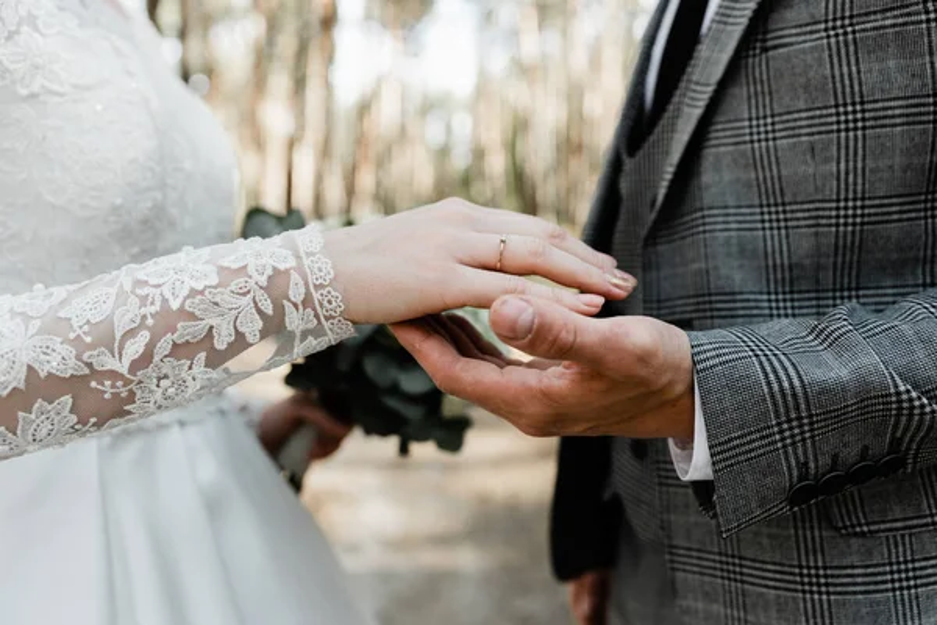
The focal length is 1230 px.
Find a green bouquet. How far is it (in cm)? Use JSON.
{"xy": [370, 374], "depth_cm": 82.9}
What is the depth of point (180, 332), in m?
0.63
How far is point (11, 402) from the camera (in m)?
0.63
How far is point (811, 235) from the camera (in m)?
0.69
